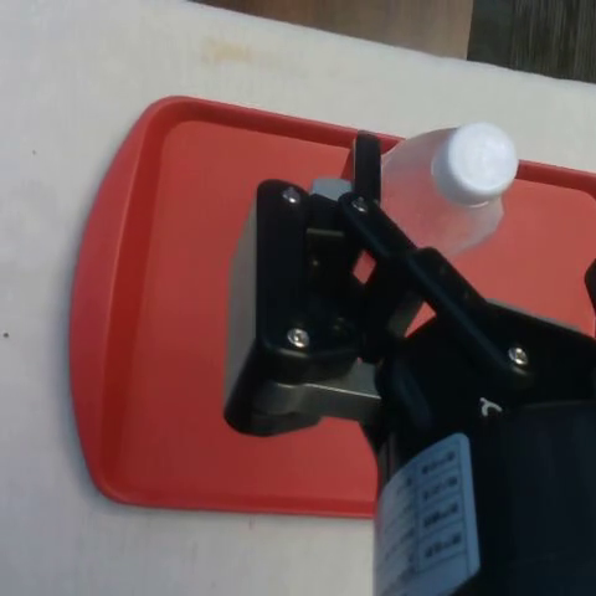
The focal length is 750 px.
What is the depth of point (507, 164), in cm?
31.1
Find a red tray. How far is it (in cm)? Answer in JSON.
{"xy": [147, 334], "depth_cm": 48.3}
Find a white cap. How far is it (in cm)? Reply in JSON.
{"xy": [476, 164], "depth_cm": 30.9}
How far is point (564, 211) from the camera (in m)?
0.568
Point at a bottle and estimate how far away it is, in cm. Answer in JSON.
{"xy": [445, 179], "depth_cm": 31.2}
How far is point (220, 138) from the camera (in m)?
0.509
